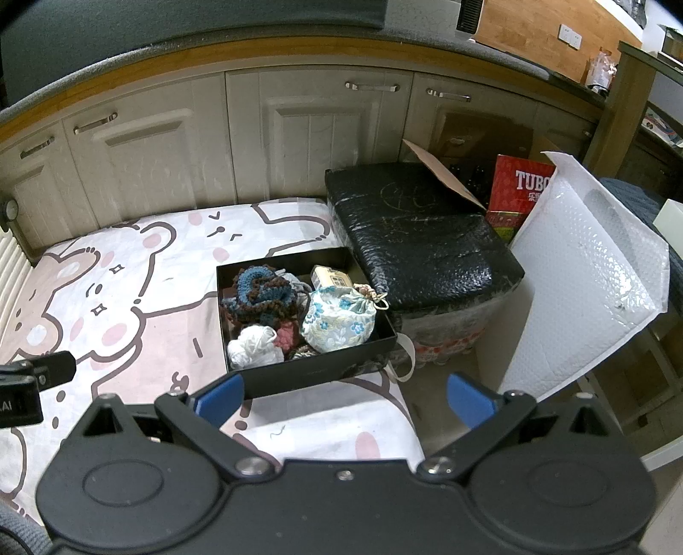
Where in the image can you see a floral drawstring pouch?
(342, 320)

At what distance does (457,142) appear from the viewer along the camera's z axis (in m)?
0.623

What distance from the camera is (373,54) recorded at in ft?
1.399

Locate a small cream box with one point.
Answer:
(331,278)

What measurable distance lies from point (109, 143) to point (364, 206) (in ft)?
1.683

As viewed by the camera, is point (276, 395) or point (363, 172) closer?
point (276, 395)

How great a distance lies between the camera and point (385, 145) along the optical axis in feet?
1.977

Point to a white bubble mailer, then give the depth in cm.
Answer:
(585, 290), 35.8 cm

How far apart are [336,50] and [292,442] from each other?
1.892 ft

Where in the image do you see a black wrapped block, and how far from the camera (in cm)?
(418, 231), 47.5 cm

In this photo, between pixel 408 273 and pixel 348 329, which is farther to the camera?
pixel 408 273

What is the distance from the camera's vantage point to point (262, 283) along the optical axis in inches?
14.42

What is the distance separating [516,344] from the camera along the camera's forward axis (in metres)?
0.488

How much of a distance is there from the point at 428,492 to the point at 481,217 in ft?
1.771

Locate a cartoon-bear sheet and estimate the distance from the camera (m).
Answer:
[128,299], 0.430 m

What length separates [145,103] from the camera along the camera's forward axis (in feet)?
1.303

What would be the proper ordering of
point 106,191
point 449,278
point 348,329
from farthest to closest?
point 106,191 → point 449,278 → point 348,329

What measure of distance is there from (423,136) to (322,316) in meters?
0.470

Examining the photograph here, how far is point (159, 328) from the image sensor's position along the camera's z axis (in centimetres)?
40.4

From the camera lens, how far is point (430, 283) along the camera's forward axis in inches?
16.52

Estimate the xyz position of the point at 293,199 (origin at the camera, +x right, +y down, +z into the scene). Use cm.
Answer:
(-11.9, -21.3, 64.9)

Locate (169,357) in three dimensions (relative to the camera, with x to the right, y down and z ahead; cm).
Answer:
(-24.2, 7.8, 37.6)

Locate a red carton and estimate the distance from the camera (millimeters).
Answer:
(519,192), 514 millimeters
